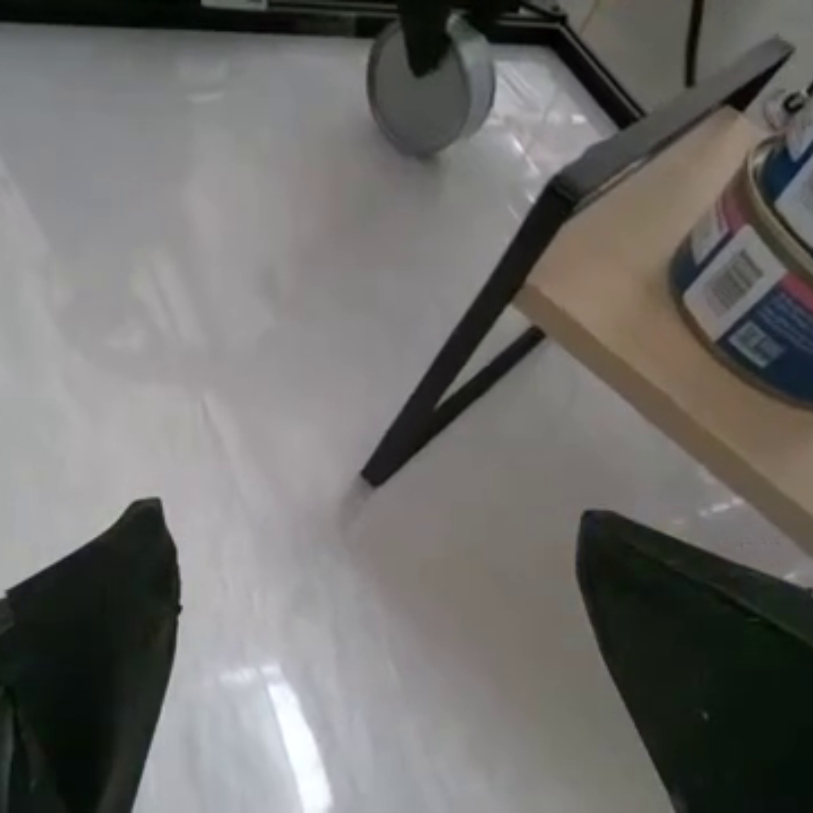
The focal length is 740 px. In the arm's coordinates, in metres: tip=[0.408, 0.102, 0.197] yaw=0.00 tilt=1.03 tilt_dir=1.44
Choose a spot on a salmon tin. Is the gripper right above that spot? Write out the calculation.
Salmon tin: at (802, 337)
Going straight down, the gripper lands at: (236, 790)
Error right in the image ≈ 0.139 m
Error up in the image ≈ 0.095 m
Image right, in the arm's axes = (cos(yaw), sin(yaw)) = (cos(0.00), sin(0.00)) = (1.000, 0.000)
Image up, in the arm's axes = (-sin(yaw), cos(yaw)) = (0.000, 1.000)
Move = error right × image right + error up × image up = 0.139 × (1.000, 0.000) + 0.095 × (0.000, 1.000) = (0.139, 0.095) m
Target = tip + move = (0.408, 0.102) + (0.139, 0.095) = (0.547, 0.197) m
Distance to move = √(0.139² + 0.095²) = 0.168 m
Lined up (within 0.02 m)? 0.168 ≥ 0.02, so no
